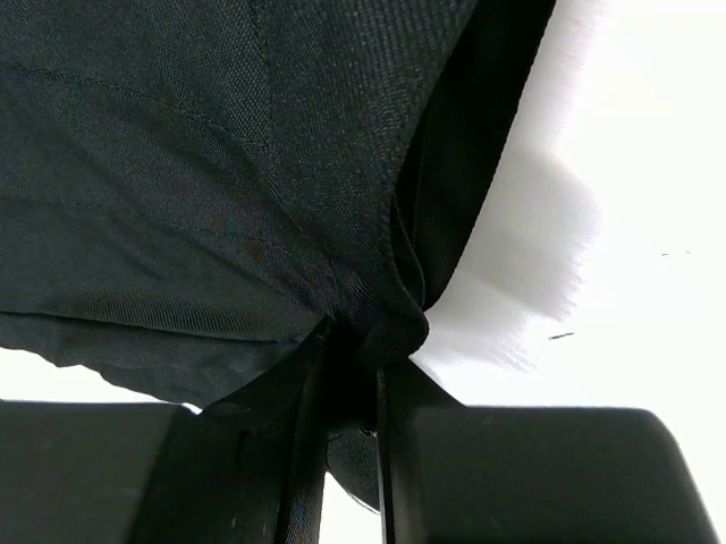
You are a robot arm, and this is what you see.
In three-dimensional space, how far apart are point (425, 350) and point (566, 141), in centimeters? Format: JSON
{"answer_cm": 7.8}
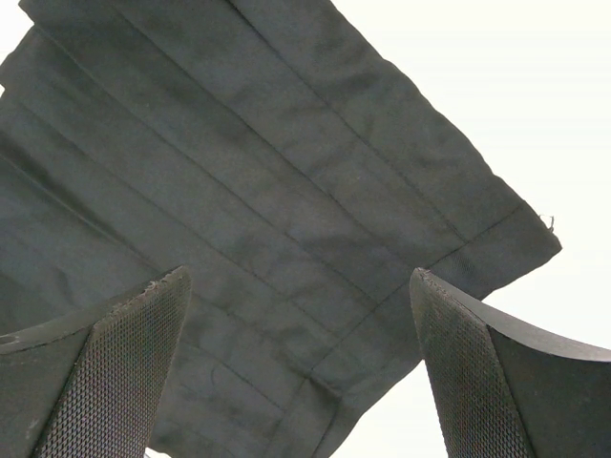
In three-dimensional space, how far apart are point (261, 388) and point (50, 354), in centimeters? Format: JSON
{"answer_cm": 26.4}
